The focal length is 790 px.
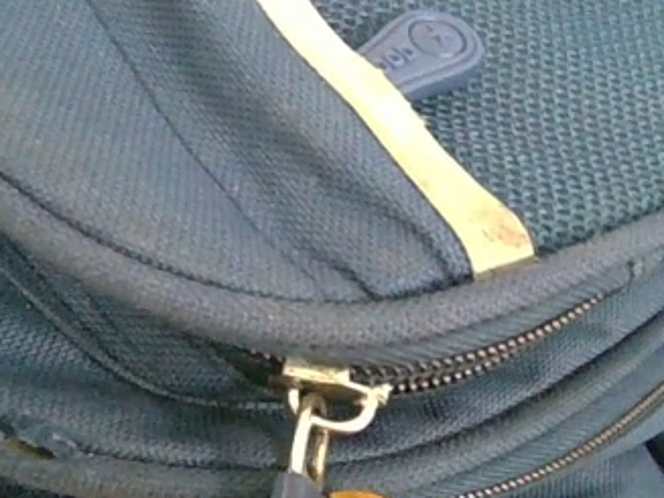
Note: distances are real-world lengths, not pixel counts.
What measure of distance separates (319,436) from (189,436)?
0.58 inches

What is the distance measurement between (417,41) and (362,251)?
3.7cm

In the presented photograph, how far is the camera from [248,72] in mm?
94

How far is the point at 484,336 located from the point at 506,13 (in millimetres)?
56

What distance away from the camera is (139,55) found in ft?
0.316

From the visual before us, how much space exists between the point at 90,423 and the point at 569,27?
3.67 inches

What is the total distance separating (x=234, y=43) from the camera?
0.095 m

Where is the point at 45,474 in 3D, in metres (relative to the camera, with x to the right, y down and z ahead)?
(-0.030, 0.024, 0.082)

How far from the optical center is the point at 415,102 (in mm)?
107

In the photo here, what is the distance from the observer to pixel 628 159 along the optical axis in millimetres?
116

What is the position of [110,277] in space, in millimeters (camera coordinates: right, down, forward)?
(-23, 3, 79)

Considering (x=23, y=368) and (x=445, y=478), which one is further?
(x=445, y=478)

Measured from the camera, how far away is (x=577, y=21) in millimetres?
128

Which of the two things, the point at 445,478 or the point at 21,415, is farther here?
the point at 445,478

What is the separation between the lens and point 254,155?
93 mm

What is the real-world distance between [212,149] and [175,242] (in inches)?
0.59

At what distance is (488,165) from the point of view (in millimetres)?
106

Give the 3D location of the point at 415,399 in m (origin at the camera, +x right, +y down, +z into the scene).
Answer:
(0.011, 0.020, 0.108)

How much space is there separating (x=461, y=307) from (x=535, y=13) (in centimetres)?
5.9

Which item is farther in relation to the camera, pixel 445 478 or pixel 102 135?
pixel 445 478

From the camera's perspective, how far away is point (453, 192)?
0.320 ft
